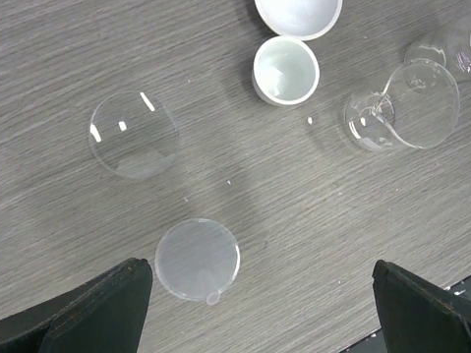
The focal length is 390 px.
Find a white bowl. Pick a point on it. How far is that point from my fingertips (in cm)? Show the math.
Where the fingertips would meet: at (261, 268), depth ≈ 14.9 cm
White bowl: at (303, 12), depth ≈ 27.9 cm
Forward = object depth − fingertip depth = 27.9 − 14.9 = 13.0 cm
Right of the fingertips ≈ 2.7 cm
Down from the fingertips ≈ -17.1 cm
Distance = √(forward² + right² + down²) = √(13.0² + 2.7² + (-17.1)²) = 21.6 cm
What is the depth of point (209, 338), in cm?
30.3
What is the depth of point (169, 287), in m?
0.290
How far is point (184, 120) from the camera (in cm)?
28.0
